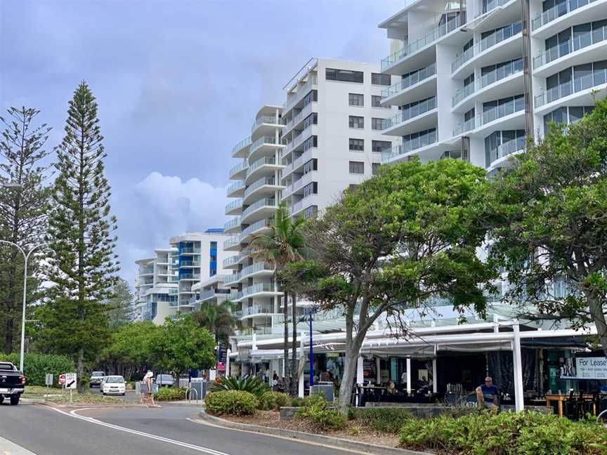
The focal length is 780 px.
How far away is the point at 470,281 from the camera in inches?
795

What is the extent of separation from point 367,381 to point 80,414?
49.1 feet

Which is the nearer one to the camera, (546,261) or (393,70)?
(546,261)

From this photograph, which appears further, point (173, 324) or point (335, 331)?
point (173, 324)

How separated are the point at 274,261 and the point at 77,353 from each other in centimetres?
2076

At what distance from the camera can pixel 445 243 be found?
2097 cm

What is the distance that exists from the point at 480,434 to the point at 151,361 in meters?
57.0

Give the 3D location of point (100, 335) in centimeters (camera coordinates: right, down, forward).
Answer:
(-1240, 657, 4778)

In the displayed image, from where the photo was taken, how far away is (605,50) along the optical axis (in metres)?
43.2

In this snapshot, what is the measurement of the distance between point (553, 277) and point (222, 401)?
38.3ft

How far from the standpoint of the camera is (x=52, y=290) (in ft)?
156

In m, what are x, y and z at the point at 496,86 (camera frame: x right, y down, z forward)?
(12.12, -8.90, 49.25)

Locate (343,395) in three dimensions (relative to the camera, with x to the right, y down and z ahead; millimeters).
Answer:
(1099, 4659, 21703)

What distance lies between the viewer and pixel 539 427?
514 inches

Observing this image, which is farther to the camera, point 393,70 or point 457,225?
point 393,70

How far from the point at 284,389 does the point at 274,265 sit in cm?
878

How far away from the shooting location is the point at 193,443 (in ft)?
55.7

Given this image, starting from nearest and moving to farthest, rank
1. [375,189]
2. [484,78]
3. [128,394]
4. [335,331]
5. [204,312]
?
[375,189], [335,331], [484,78], [128,394], [204,312]

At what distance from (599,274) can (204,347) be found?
1685 inches

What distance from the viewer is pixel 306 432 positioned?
1927 centimetres

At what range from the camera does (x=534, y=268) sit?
686 inches

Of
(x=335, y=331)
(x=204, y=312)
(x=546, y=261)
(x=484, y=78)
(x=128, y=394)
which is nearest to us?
(x=546, y=261)

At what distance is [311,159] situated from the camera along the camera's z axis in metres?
76.5
